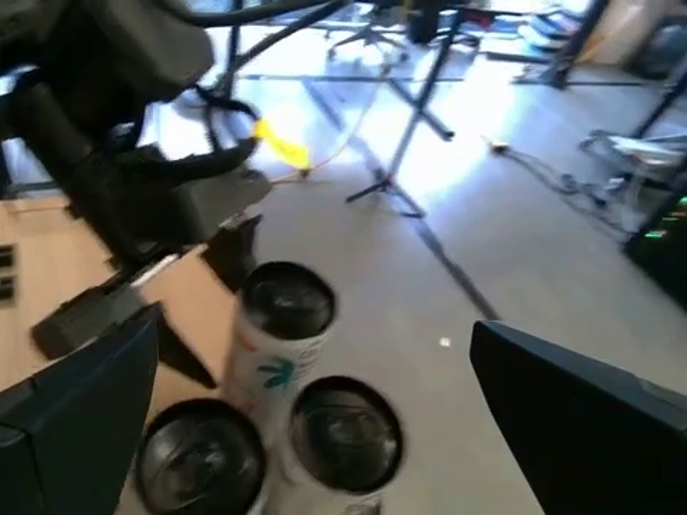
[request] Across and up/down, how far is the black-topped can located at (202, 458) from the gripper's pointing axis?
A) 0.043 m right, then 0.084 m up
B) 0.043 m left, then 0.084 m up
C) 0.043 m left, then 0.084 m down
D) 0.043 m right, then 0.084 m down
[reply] C)
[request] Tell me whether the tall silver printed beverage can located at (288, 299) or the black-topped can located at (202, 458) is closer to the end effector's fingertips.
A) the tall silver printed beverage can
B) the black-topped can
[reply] B)
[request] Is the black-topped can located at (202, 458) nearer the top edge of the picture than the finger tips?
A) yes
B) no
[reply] B)
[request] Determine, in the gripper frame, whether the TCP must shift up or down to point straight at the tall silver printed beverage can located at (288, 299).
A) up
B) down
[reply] B)
